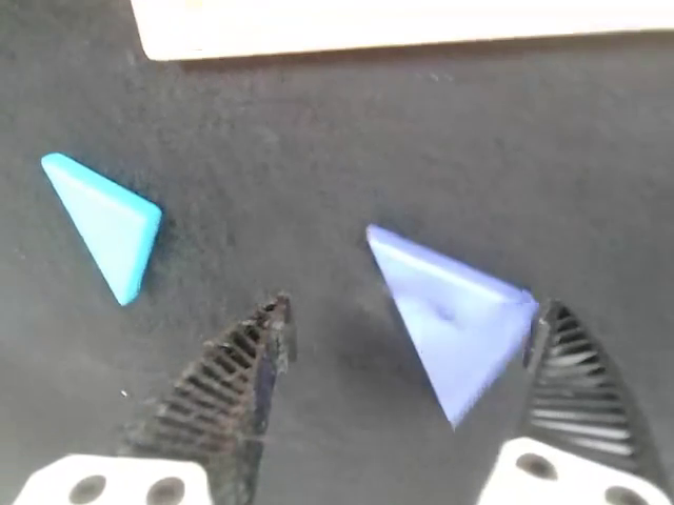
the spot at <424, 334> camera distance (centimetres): 14.0
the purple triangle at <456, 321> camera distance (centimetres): 13.4
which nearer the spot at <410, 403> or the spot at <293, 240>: spot at <293, 240>
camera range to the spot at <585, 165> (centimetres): 11.2
